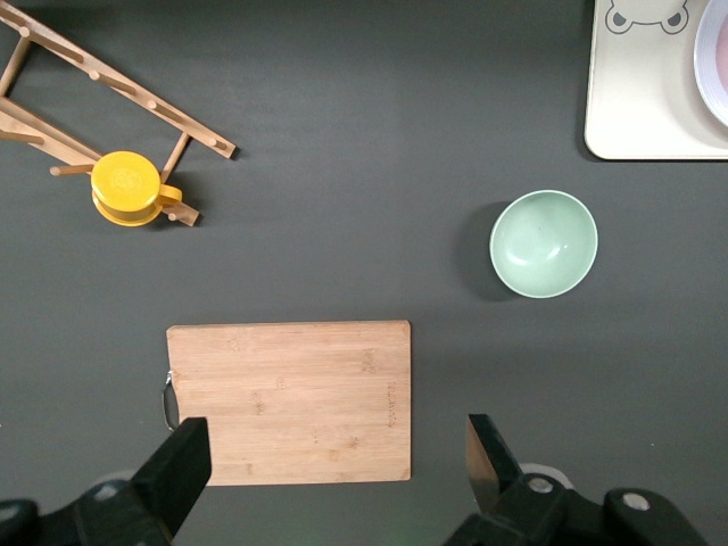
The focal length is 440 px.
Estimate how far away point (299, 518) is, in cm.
66.1
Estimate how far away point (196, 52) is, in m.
0.544
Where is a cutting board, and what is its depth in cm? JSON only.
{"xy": [304, 400], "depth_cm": 61.4}
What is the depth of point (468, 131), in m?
0.569
